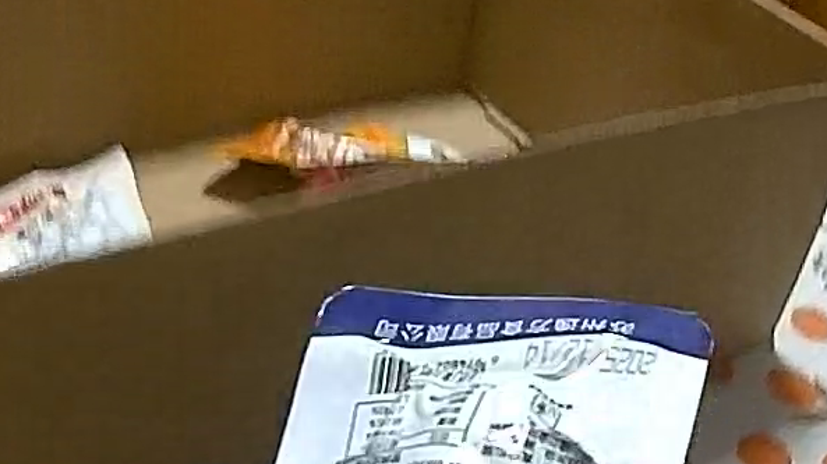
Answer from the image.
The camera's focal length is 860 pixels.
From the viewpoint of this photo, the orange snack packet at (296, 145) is 366 millimeters away.
